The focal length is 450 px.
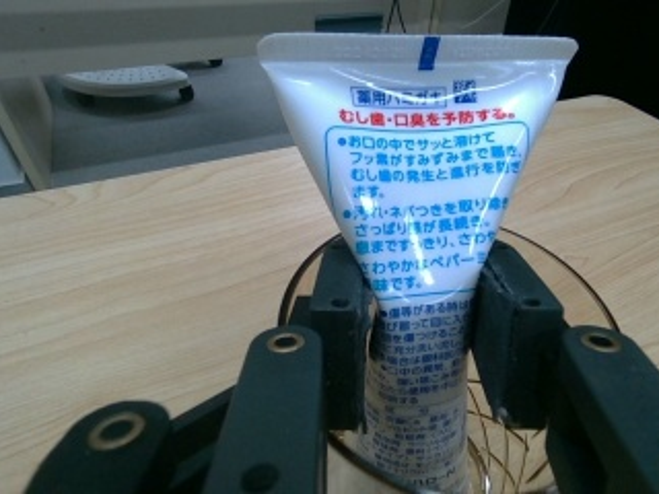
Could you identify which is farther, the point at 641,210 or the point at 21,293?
the point at 641,210

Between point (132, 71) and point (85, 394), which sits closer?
point (85, 394)

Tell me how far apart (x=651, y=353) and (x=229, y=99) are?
5.843 ft

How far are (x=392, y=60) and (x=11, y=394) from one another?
0.204 metres

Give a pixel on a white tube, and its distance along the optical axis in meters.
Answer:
(427,186), 0.087 meters

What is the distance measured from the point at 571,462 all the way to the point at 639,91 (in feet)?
3.851

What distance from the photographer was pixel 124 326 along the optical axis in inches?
8.69

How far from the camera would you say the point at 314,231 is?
0.274 metres

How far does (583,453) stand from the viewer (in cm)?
6.3

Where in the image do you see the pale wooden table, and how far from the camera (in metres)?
(87, 278), 0.243 metres

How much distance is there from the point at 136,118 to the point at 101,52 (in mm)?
533

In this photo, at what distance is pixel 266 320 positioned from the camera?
0.732ft

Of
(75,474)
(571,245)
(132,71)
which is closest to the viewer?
(75,474)

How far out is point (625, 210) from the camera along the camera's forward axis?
0.966 ft

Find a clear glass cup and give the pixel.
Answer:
(592, 299)

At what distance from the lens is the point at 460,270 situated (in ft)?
0.286

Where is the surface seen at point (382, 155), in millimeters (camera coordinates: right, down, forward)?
(10, -18, 87)

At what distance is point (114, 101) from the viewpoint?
1.744m

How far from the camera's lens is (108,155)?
1471mm

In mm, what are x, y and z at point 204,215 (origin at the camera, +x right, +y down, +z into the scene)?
(-76, -20, 284)
